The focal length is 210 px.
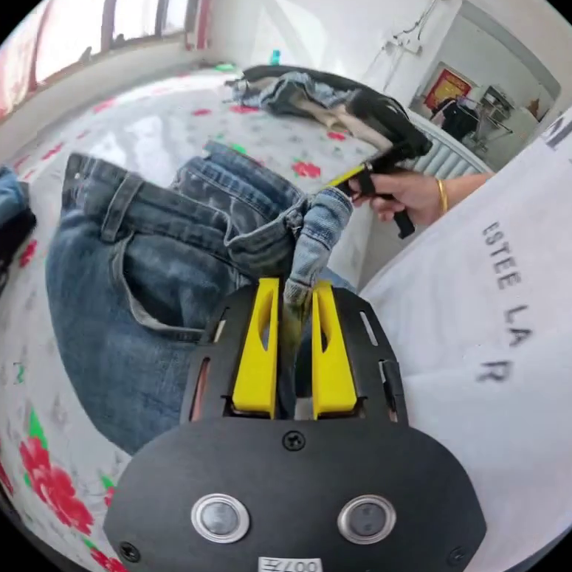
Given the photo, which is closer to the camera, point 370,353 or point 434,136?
point 370,353

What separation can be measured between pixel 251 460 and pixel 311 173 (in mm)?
576

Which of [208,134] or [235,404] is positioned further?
[208,134]

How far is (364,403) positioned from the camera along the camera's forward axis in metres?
0.061

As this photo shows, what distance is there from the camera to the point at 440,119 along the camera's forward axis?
6.705 feet

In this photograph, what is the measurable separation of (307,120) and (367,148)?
0.291 m

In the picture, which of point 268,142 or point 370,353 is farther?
point 268,142

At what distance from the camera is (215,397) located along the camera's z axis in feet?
0.208

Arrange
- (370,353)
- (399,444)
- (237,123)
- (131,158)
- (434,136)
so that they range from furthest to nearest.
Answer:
(434,136) → (237,123) → (131,158) → (370,353) → (399,444)

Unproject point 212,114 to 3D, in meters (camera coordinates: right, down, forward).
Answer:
(-0.312, -0.696, 0.651)

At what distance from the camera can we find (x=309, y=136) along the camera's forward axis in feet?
2.053

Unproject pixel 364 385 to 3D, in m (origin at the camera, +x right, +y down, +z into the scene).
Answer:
(0.028, 0.036, 0.066)

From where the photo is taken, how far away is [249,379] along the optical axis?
0.228 ft

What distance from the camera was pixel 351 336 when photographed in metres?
0.083

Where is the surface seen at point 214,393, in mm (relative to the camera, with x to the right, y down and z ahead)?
(-25, 37, 64)

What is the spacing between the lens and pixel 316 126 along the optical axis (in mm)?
693

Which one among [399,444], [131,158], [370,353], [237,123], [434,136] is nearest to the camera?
[399,444]

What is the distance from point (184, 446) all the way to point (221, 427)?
1.3 centimetres

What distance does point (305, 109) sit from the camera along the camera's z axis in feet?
2.322

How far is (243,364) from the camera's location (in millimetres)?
74

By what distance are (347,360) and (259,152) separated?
0.613 meters

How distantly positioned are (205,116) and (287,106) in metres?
0.354

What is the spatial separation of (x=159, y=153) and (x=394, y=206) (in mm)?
642
